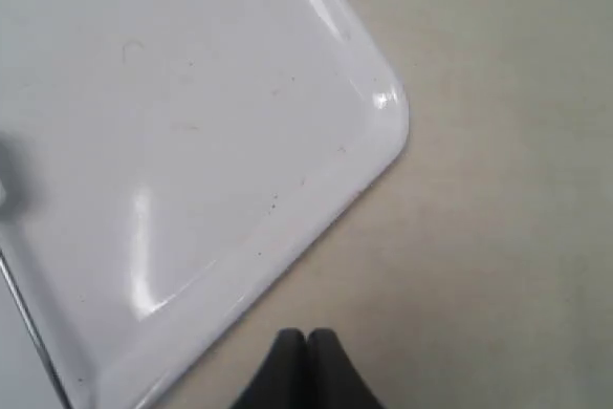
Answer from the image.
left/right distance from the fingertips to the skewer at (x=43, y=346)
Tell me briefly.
The arm's lateral step to align the jaws with the skewer at (x=43, y=346) is 8.2cm left.
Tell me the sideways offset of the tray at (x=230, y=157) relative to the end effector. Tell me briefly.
Measured left/right from the fingertips, the tray at (x=230, y=157) sits 3.1cm left.
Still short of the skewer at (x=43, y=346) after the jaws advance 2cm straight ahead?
yes
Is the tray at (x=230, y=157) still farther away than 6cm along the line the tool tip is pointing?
yes
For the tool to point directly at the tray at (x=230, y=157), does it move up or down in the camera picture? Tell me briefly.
In the gripper's camera frame, the direction toward the tray at (x=230, y=157) is up.
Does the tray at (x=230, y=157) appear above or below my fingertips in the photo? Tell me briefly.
The tray at (x=230, y=157) appears above the fingertips in the photo.
